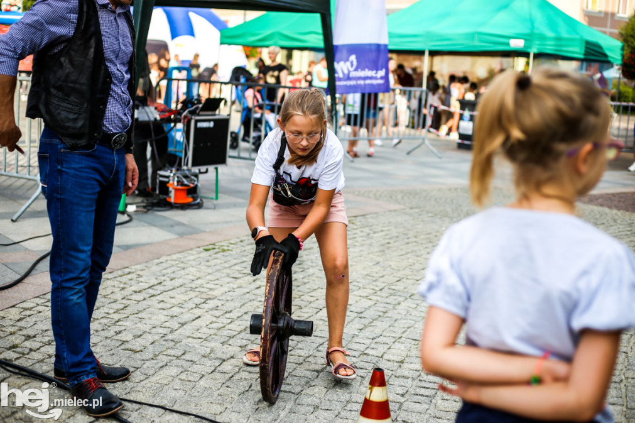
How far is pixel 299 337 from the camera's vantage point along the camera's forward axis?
3.97 metres

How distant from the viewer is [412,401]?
10.5ft

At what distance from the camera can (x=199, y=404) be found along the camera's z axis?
3.03 meters

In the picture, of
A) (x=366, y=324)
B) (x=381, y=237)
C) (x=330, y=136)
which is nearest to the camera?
(x=330, y=136)

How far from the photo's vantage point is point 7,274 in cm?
459

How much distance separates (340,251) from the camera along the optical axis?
11.1 feet

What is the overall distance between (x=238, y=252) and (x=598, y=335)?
4659mm

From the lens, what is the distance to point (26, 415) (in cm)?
279

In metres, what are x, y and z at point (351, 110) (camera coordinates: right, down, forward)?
(0.65, -1.94, 12.80)

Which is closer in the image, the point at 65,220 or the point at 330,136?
the point at 65,220

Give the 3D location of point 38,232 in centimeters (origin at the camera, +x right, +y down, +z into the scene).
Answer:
(-242, 19, 577)

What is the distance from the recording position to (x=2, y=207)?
6.63 meters

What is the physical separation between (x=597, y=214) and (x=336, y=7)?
15.0 ft

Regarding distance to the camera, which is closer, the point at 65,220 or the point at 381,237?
the point at 65,220

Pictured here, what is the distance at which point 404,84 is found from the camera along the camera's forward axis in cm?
1709

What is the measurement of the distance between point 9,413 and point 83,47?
61.3 inches

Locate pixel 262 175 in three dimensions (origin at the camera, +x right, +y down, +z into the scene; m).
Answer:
(-0.26, -0.17, 3.21)

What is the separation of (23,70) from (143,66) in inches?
59.6

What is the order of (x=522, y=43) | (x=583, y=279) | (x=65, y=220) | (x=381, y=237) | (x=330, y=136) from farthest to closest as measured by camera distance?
1. (x=522, y=43)
2. (x=381, y=237)
3. (x=330, y=136)
4. (x=65, y=220)
5. (x=583, y=279)

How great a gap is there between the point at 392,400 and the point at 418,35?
13.7 meters

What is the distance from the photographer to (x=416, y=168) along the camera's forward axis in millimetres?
12113

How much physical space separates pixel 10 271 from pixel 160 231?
1.73 m

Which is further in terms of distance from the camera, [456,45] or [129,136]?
[456,45]
